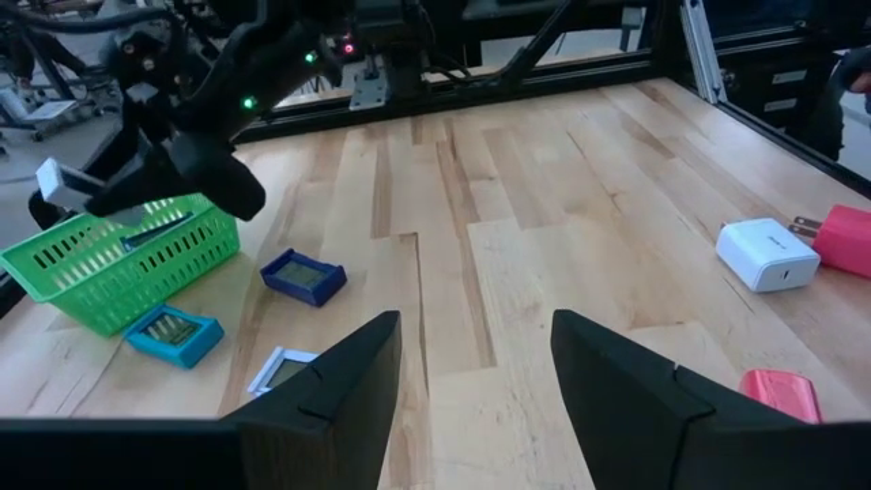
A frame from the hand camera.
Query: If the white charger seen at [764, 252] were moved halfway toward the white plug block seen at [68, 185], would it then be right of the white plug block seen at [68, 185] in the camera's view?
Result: yes
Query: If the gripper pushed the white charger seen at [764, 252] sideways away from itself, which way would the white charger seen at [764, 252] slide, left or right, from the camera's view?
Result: right
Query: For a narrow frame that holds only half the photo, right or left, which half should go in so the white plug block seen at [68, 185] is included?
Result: left
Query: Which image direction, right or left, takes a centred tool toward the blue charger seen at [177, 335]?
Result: left
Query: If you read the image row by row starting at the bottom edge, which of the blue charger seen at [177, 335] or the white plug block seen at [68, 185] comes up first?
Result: the blue charger
